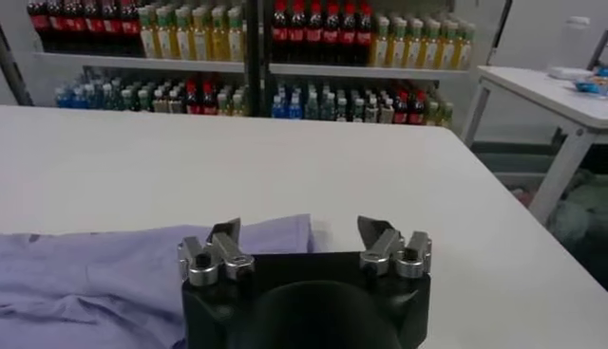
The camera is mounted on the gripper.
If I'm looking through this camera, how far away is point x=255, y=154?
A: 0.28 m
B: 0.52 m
B: 0.52 m
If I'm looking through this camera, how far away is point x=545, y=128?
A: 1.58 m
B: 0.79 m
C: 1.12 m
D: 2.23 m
D: 2.23 m
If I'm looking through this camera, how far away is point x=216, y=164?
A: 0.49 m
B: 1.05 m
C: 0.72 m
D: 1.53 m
A: 0.49 m
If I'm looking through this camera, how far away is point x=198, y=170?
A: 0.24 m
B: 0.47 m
B: 0.47 m
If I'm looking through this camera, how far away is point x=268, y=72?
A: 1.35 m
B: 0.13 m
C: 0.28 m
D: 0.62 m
A: 1.35 m
